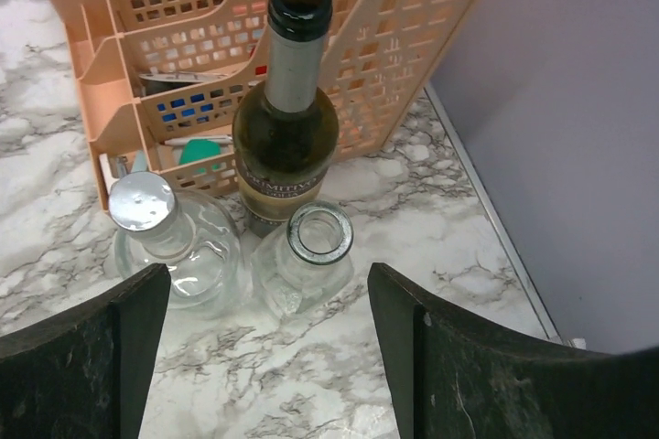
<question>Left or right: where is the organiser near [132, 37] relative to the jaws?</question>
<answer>Left.</answer>
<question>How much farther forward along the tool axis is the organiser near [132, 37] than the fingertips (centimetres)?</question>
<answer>32.3 centimeters.</answer>
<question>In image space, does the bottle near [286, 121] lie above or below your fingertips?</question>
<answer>Above.</answer>
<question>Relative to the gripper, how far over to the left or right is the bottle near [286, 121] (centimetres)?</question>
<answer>Right: 0.7 centimeters.</answer>
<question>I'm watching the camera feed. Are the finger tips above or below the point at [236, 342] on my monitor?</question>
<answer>Above.</answer>
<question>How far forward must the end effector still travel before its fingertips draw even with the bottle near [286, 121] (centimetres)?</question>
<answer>11.3 centimeters.</answer>
